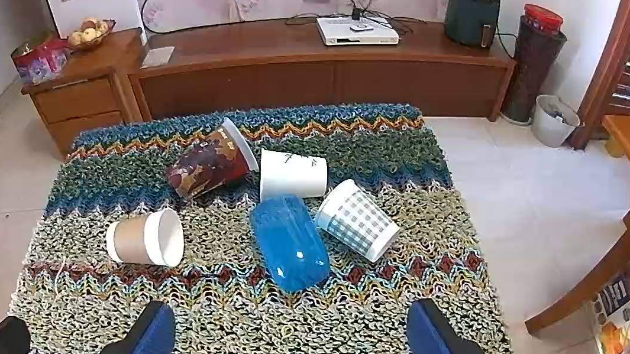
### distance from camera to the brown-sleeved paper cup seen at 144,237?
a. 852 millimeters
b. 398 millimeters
b.

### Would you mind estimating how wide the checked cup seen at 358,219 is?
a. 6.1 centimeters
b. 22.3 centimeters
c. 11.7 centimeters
a.

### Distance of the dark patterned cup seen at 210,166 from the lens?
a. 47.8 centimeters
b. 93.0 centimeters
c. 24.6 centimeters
a.

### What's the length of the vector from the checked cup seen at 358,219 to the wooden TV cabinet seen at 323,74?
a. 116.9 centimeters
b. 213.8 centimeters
a.

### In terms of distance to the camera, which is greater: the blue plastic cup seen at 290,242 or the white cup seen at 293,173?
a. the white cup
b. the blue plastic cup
a.

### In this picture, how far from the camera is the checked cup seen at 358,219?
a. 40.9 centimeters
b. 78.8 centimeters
a.

